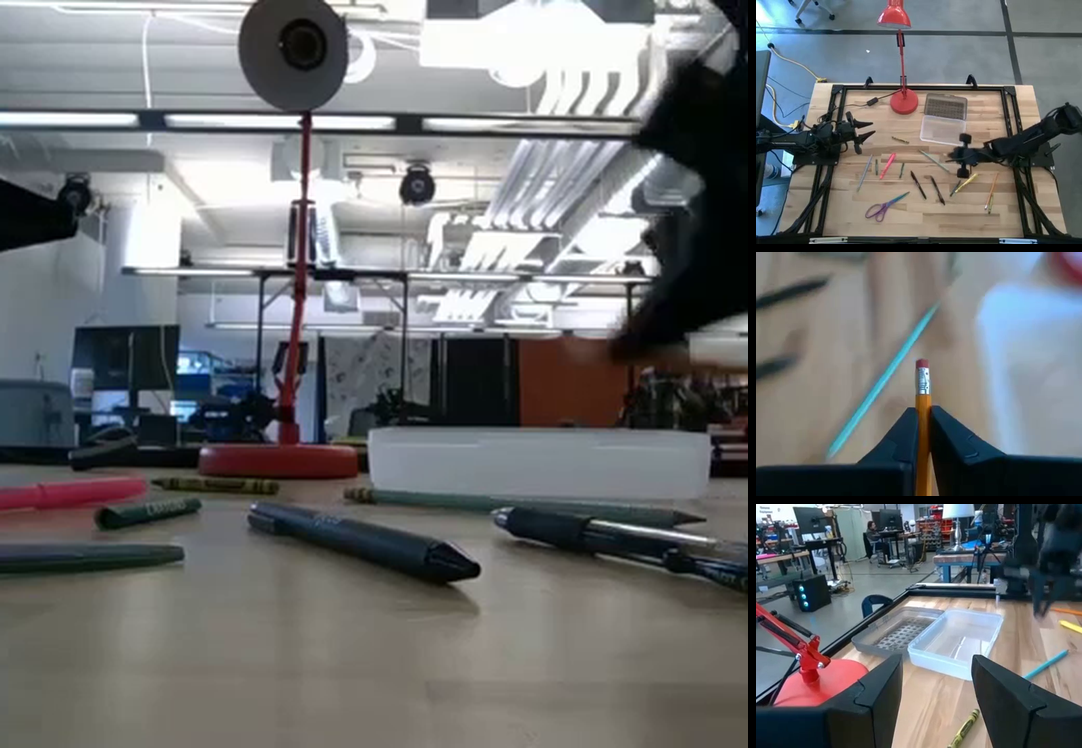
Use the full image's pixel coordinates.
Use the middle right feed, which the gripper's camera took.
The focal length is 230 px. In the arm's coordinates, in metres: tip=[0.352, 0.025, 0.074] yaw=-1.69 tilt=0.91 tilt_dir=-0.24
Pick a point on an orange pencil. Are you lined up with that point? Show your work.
Orange pencil: pixel (922, 390)
Where the gripper would land if lowered vertically: (898, 453)
Gap right in the picture ≈ -0.002 m
Gap up in the picture ≈ 0.010 m
Picture right, in the arm's axes = (cos(yaw), sin(yaw)) = (cos(-1.69), sin(-1.69)) = (-0.119, -0.993)
Picture up, in the arm's axes = (-sin(yaw), cos(yaw)) = (0.993, -0.119)
Move = gap right · picture right + gap up · picture up = -0.002 · (-0.119, -0.993) + 0.010 · (0.993, -0.119) = (0.010, 0.001) m
New position = tip + move = (0.352, 0.025) + (0.010, 0.001) = (0.362, 0.026) m
Length of the move = √(0.010² + 0.001²) = 0.010 m
Lined up (within 0.02 m)? 0.010 < 0.02, so yes
